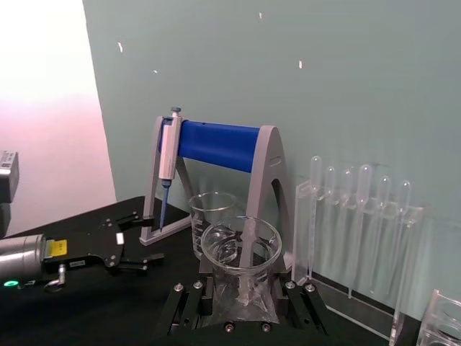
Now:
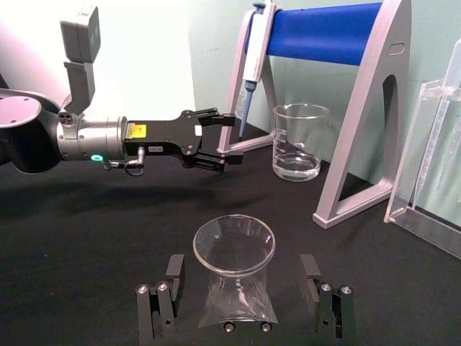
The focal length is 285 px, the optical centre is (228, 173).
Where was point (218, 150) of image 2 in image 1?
[141, 239]
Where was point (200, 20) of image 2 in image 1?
[114, 110]
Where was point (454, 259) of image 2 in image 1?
[343, 319]
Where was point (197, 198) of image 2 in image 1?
[122, 299]
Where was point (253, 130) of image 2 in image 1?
[173, 210]
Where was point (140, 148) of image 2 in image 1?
[61, 266]
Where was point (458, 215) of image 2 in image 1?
[343, 278]
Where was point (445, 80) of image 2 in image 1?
[310, 183]
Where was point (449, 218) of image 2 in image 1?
[338, 280]
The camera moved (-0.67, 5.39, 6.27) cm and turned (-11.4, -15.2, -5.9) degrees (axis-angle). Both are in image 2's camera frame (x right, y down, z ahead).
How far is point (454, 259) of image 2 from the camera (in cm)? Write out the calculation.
Same point in image 1: (343, 319)
Lens distortion: small
With the camera's turn undone = (343, 319) rotated by (11.4, 15.2, 5.9) degrees = (413, 284)
Shift in x = 413 − 454 = -41 px
Pixels from centre = 413 − 228 = 185 px
Depth = (focal length × move right − pixels from centre × move ahead) ÷ shift = (285 × (-0.67) − 185 × 6.27) ÷ (-41) = (-190.95 − 1159.95) ÷ (-41) = -1350.9 ÷ (-41) = 32.9 cm
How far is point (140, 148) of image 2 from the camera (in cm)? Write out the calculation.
Same point in image 1: (61, 266)
Lens distortion: small
With the camera's turn undone = (61, 266) rotated by (11.4, 15.2, 5.9) degrees = (150, 188)
Shift in y = 188 − 148 = 40 px
Pixels from centre = 188 − 173 = 15 px
Depth = (focal length × move down − pixels from centre × move ahead) ÷ shift = (285 × 5.39 − 15 × 6.27) ÷ 40 = (1536.15 − 94.05) ÷ 40 = 1442.1 ÷ 40 = 36.1 cm
